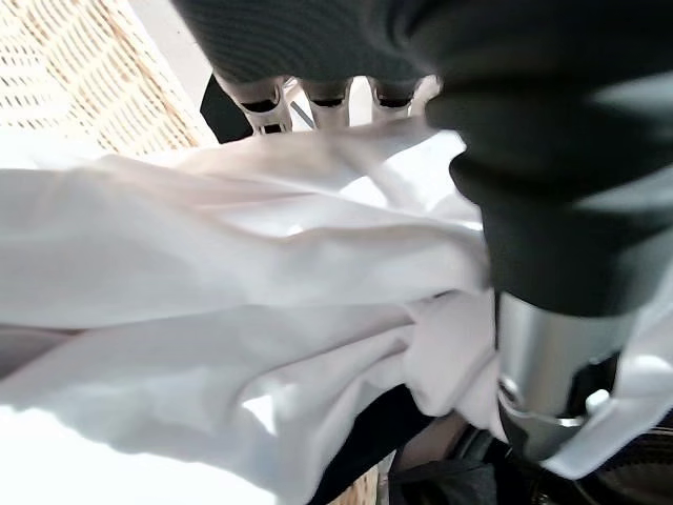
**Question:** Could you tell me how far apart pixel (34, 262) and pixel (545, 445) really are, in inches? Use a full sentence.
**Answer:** Pixel (545, 445) lies at a distance from pixel (34, 262) of about 6.5 in.

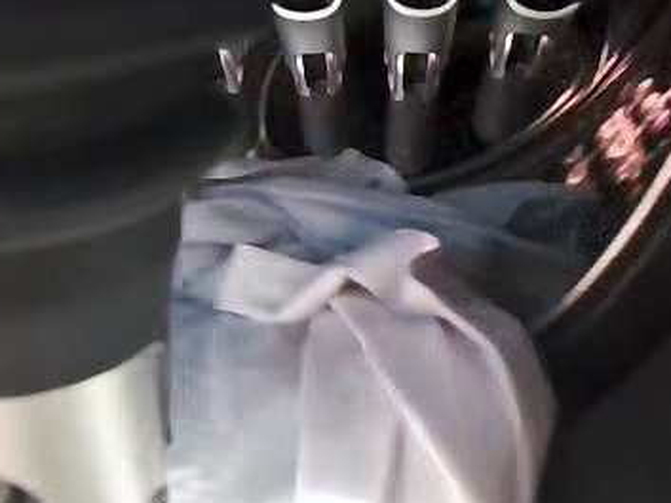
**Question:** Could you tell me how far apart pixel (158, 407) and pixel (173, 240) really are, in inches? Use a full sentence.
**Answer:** Pixel (173, 240) lies at a distance from pixel (158, 407) of about 1.0 in.

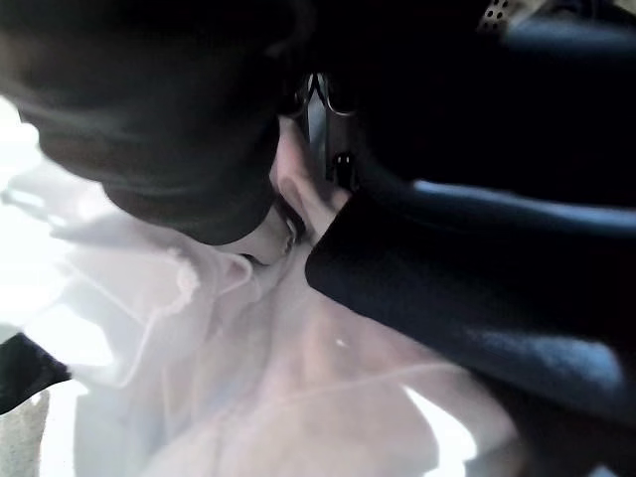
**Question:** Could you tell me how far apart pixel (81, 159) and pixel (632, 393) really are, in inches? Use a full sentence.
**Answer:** Pixel (632, 393) lies at a distance from pixel (81, 159) of about 5.2 in.

